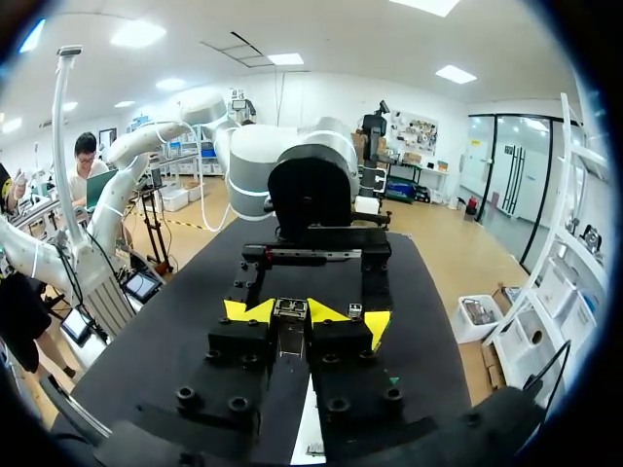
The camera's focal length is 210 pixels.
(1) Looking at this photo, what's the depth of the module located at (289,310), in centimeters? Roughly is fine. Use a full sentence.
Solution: The distance from the camera to the module located at (289,310) is 10 cm.
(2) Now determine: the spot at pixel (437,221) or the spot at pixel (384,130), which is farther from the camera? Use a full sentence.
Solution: Given the spot at pixel (437,221) and the spot at pixel (384,130), the farther one from the lens is the spot at pixel (437,221).
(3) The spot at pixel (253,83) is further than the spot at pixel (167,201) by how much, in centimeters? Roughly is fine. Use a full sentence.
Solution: Seen from the camera, the spot at pixel (253,83) lies further off than the spot at pixel (167,201) by about 96 cm.
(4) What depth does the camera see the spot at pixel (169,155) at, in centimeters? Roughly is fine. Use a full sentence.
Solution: Looking through the camera, the spot at pixel (169,155) is about 298 cm away.
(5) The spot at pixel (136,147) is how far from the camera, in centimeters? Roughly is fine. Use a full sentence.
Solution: In this image, the depth of the spot at pixel (136,147) is roughly 50 cm.
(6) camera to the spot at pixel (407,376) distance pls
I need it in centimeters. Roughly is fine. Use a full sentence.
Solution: The distance between the lens and the spot at pixel (407,376) is 24 cm.
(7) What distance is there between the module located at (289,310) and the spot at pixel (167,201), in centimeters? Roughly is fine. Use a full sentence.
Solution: The module located at (289,310) and the spot at pixel (167,201) are 317 cm apart.
